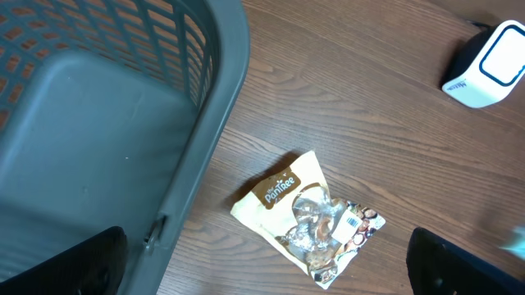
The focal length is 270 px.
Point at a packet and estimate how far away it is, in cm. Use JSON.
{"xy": [317, 228], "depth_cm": 41.6}
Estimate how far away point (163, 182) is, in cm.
40.2
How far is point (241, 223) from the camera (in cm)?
42.7
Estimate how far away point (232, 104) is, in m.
0.159
